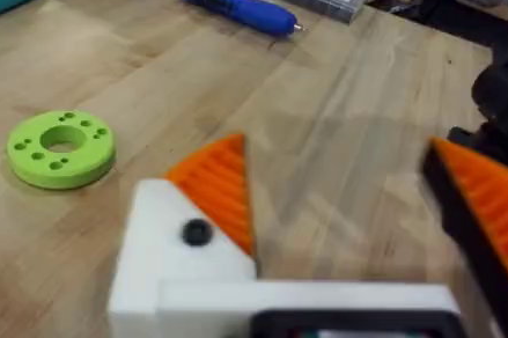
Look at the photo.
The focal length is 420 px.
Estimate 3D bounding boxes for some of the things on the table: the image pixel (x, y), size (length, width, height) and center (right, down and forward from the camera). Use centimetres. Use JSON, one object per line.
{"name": "green round disc", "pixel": [52, 149], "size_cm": [8.4, 8.1, 2.1], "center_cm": [-16.8, -1.3, 36.4]}

